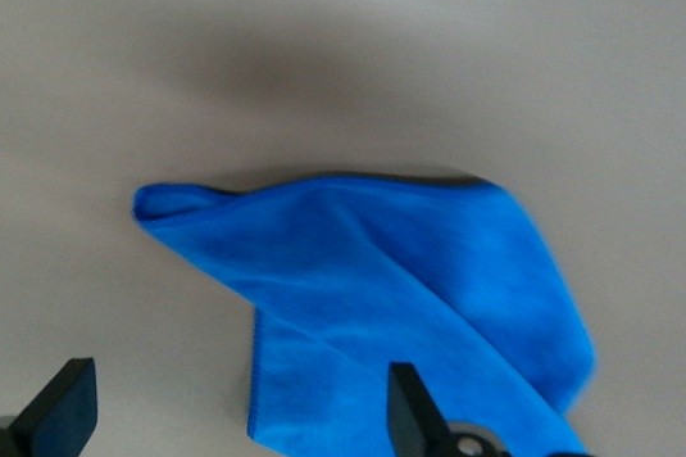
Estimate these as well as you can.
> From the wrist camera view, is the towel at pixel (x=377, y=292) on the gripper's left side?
No.
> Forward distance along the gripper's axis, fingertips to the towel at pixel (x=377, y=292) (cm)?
Roughly 9.0cm.
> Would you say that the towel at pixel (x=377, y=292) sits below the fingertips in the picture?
No.
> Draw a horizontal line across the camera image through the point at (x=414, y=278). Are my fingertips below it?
Yes.
